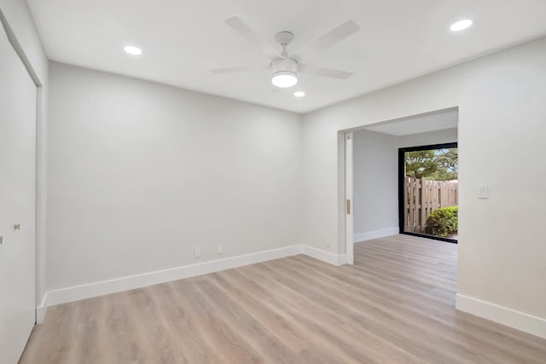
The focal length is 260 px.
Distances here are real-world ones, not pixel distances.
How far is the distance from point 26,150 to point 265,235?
3166 mm

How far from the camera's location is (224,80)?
3301mm

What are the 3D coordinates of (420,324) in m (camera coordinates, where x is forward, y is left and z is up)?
(2.43, -1.35, -1.31)

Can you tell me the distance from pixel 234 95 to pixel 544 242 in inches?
148

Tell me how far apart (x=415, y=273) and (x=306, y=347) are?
245 cm

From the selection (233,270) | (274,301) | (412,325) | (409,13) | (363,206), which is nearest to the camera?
(409,13)

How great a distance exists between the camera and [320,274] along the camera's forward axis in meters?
3.78

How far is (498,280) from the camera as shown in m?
2.50

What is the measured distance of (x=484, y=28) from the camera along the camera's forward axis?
2156 mm

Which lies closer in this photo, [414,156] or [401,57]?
[401,57]

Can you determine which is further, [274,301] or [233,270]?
[233,270]

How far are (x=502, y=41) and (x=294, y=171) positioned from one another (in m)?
3.13

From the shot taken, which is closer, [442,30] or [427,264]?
[442,30]

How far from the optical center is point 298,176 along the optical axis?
485 centimetres

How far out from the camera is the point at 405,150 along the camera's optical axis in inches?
265

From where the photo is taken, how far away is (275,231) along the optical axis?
4523mm

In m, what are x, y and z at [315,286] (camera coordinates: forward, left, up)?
(3.35, -0.53, -1.32)

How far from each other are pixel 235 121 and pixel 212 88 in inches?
25.3

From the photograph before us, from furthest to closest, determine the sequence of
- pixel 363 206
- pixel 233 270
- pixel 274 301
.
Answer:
pixel 363 206, pixel 233 270, pixel 274 301

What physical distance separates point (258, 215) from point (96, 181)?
2.26 meters

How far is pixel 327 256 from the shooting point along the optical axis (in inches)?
171

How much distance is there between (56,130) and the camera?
280 cm

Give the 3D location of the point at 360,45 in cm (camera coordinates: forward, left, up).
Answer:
(245, -81, 126)
